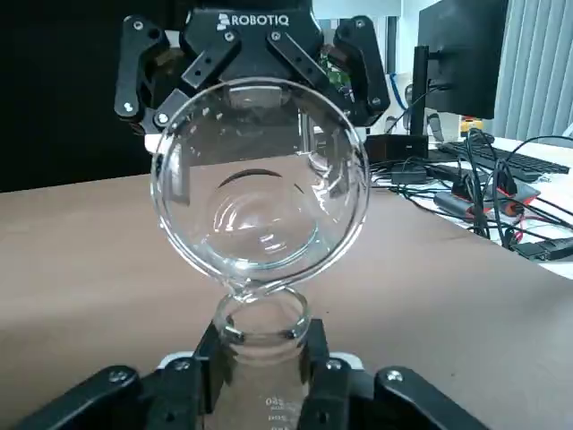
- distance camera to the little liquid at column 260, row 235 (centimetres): 16.6
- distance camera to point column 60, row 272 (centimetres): 54.1
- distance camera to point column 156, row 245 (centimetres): 61.9
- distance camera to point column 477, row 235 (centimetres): 55.6
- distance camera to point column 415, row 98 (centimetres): 107.8
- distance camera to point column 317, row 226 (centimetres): 16.7
